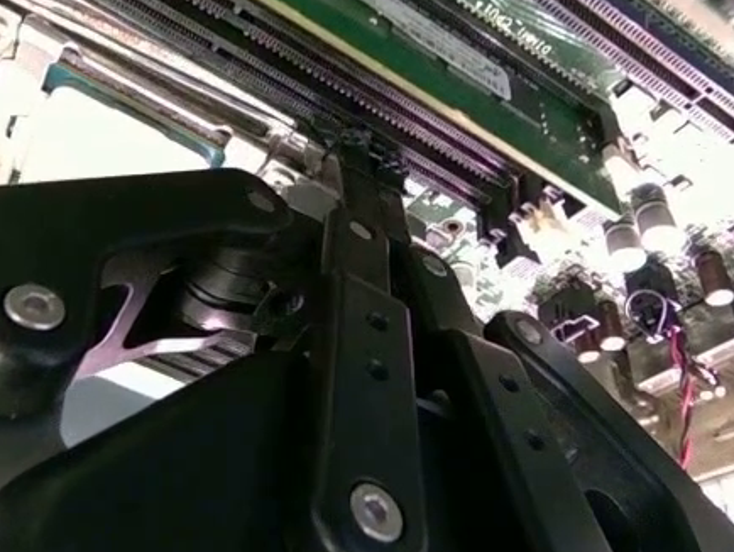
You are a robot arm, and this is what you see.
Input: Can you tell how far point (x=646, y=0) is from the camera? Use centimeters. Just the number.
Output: 12.3
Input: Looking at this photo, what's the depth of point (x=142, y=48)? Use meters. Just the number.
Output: 0.133
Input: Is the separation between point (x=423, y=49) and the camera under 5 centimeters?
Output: Nope.
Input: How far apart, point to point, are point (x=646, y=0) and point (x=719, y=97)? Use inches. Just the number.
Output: 0.9
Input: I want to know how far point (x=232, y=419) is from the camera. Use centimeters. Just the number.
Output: 7.4
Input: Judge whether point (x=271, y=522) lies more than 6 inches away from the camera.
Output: Nope.
